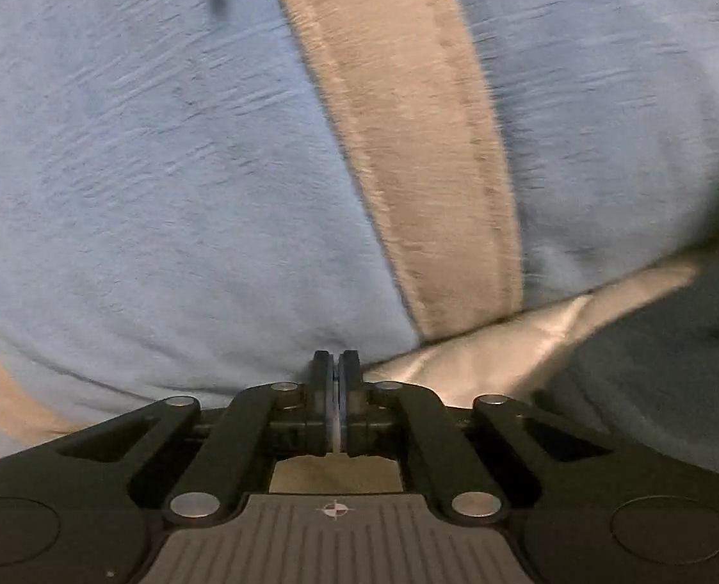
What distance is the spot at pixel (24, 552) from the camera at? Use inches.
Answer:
1.7
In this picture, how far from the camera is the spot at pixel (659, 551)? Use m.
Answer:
0.047
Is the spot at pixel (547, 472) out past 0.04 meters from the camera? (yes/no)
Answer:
Yes.
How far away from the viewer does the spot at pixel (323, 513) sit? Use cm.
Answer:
6.2
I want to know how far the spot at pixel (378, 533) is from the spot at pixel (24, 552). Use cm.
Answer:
4.8
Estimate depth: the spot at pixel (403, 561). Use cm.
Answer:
5.3
